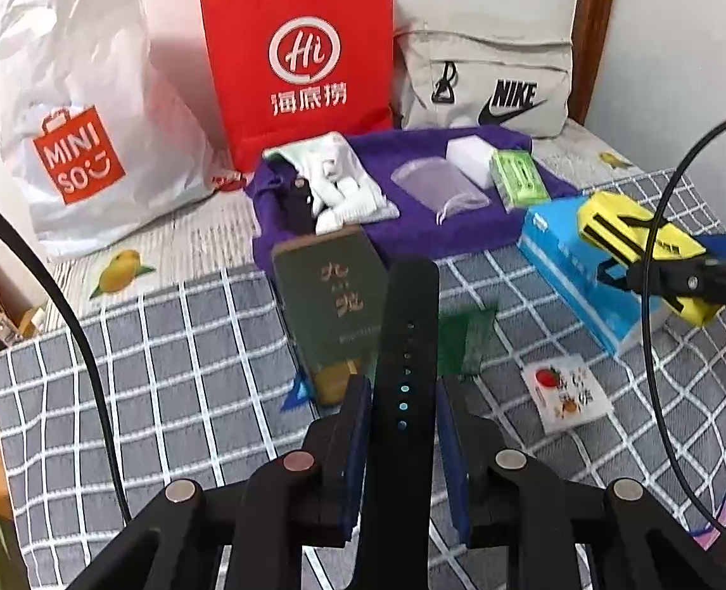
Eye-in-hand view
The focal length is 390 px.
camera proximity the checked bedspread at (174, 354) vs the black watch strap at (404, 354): The black watch strap
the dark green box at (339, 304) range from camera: 26 cm
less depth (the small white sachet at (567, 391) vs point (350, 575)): Point (350, 575)
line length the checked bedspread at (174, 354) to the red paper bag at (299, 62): 35 cm
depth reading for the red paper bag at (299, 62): 40 cm
